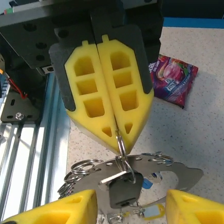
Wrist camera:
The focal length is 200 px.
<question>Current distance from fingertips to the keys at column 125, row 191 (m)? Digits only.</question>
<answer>0.044</answer>
